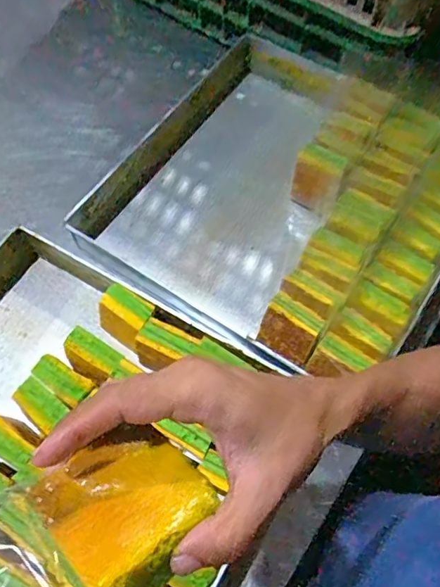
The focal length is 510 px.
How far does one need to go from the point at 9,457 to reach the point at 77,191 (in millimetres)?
401

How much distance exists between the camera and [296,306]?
609 mm

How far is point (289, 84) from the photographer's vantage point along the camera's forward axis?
87.4cm

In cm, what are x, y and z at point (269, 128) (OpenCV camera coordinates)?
(7.6, -24.9, 80.9)

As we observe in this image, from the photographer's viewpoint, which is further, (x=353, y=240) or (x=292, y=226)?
(x=292, y=226)

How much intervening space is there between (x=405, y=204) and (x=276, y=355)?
0.843 ft

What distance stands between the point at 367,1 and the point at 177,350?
49.9cm

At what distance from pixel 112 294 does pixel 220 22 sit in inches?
19.40

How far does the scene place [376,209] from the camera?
656 mm

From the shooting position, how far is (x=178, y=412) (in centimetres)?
23.8

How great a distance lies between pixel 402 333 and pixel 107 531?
0.46 meters

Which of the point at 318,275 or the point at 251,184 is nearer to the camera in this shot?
the point at 318,275

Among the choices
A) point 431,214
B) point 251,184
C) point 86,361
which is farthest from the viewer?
point 251,184

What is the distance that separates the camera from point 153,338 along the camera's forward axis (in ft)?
1.94

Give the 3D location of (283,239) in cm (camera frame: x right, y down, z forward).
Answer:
(9.0, -7.5, 73.5)

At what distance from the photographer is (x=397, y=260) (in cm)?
62.9

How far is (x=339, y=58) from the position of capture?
765mm

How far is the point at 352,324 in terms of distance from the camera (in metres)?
0.60

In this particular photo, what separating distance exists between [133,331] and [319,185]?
12.94 inches

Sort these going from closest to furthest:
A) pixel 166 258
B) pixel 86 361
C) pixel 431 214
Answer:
pixel 86 361 < pixel 431 214 < pixel 166 258

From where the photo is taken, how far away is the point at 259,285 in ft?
2.30

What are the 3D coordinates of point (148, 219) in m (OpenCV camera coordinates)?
(-0.102, -0.104, 0.753)
